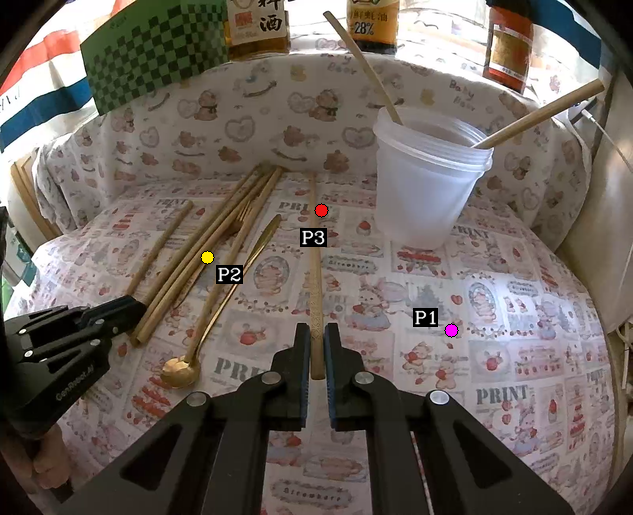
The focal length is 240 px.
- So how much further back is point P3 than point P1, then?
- by 83 millimeters
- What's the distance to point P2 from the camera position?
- Maybe 198 millimeters.
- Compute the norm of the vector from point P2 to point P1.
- I get 205 millimeters.
